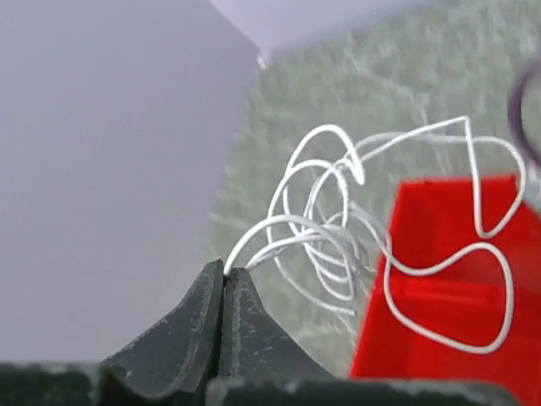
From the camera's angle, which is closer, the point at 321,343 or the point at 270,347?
the point at 270,347

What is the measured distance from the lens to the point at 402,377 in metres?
0.553

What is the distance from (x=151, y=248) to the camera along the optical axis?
32.31 inches

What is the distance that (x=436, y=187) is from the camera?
21.69 inches

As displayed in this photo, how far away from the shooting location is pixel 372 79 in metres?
0.803

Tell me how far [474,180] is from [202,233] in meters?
0.498

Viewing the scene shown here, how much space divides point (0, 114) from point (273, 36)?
0.536 m

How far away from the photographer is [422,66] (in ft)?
2.461

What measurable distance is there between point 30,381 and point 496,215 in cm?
57.4

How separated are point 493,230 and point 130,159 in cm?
52.7

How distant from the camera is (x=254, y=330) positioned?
0.310ft

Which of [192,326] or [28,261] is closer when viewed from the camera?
[192,326]

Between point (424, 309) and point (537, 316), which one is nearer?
point (537, 316)

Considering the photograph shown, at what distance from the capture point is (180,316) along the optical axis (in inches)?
3.99

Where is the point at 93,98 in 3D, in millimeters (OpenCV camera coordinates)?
(-262, -153, 768)

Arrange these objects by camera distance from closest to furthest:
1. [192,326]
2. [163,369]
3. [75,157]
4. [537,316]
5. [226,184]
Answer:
[163,369]
[192,326]
[537,316]
[75,157]
[226,184]

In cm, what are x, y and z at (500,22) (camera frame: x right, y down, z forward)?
(29.9, -23.5, 69.6)

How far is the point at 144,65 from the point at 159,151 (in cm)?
13.9

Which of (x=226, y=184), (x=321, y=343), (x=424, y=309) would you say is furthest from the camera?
(x=226, y=184)

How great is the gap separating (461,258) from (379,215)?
131 mm

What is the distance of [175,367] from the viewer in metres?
0.077

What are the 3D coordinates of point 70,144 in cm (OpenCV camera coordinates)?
(-28.4, -8.3, 73.6)

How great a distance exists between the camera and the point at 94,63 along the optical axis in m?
0.775
